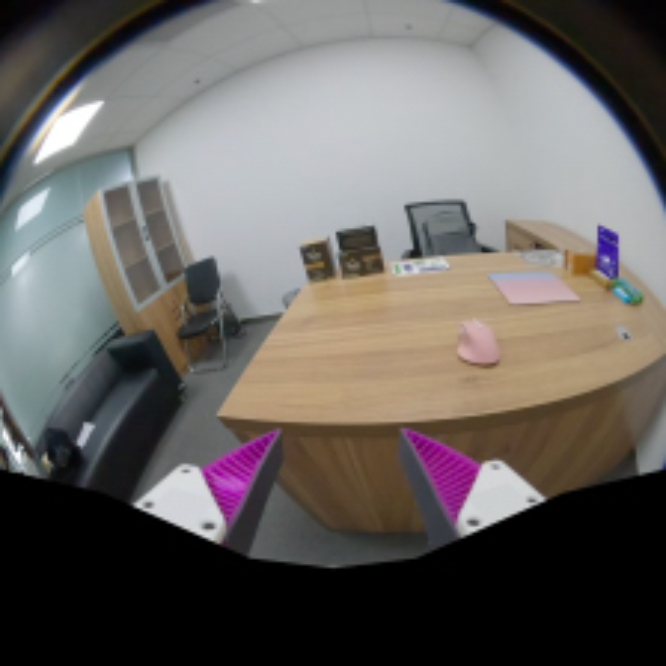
straight-line distance the wooden cabinet at column 138, row 245 to the black office chair at column 441, row 227 (cm): 229.8
the black office chair at column 441, row 227 camera depth (cm): 136.0
farther object (the spot at pixel column 337, row 515 | the pink mouse mat at column 536, row 289): spot at pixel column 337, row 515
depth at the wooden desk at column 373, row 358 (cm): 49.3
straight-line distance the wooden desk at column 373, row 358 to the pink mouse mat at column 536, row 289 (cm): 51.9
which farther the spot at pixel column 536, row 420 vs the wooden cabinet at column 138, row 245: wooden cabinet at column 138, row 245
range the spot at pixel column 429, row 462 to the spot at pixel column 337, row 515 (cm): 74.8
